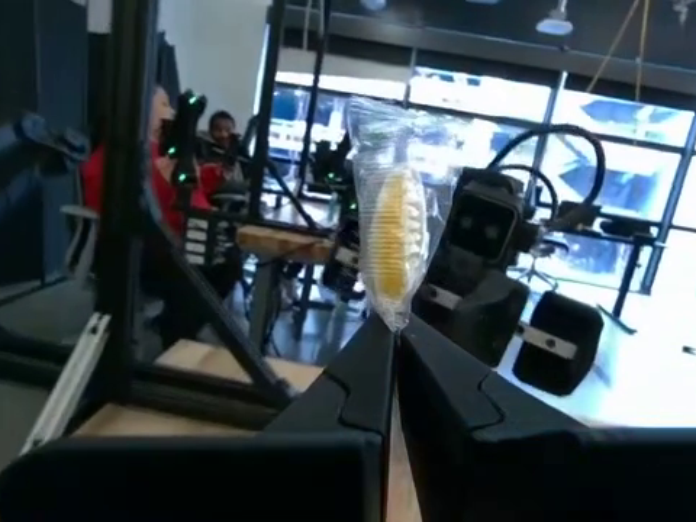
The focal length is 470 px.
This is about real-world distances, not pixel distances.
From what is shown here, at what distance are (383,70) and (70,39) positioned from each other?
7.551ft

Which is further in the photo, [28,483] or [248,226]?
[248,226]

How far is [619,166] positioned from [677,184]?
509 millimetres

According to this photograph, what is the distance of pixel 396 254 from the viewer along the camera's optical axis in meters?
0.108

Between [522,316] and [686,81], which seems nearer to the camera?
[522,316]

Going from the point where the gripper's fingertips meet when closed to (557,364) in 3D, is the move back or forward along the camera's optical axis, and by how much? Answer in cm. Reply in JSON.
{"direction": "forward", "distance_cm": 17.1}

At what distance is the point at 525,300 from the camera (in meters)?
0.294

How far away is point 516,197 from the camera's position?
0.302 metres

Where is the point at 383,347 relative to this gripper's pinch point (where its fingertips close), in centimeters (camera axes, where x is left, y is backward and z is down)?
(0.6, 2.4, -0.2)

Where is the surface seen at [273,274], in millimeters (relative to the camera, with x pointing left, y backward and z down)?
(250, -1595, 46)

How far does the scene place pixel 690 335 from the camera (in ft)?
12.082

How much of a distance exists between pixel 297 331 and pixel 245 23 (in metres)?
2.323

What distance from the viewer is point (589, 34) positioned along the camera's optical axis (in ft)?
12.559

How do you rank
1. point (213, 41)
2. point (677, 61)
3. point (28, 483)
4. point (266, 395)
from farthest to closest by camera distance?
1. point (677, 61)
2. point (213, 41)
3. point (266, 395)
4. point (28, 483)

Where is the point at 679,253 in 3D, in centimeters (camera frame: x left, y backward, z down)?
(-289.9, -404.8, -6.9)

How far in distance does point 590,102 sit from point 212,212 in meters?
3.639

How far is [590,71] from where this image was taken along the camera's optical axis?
12.750ft

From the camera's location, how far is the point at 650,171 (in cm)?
403.9

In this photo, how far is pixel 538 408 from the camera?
0.212 feet

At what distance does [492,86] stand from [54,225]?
11.401ft

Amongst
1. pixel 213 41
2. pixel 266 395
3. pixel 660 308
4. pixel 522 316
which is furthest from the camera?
pixel 660 308

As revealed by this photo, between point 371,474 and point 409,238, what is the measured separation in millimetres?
79

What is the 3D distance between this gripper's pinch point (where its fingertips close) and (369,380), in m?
0.038

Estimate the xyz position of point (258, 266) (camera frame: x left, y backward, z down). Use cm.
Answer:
(29.9, -159.8, 1.7)

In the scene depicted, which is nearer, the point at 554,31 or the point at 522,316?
the point at 522,316

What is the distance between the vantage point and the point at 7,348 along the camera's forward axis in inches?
23.32

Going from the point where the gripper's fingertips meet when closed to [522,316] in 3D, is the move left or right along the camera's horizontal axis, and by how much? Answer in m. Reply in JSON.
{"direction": "right", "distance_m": 0.097}
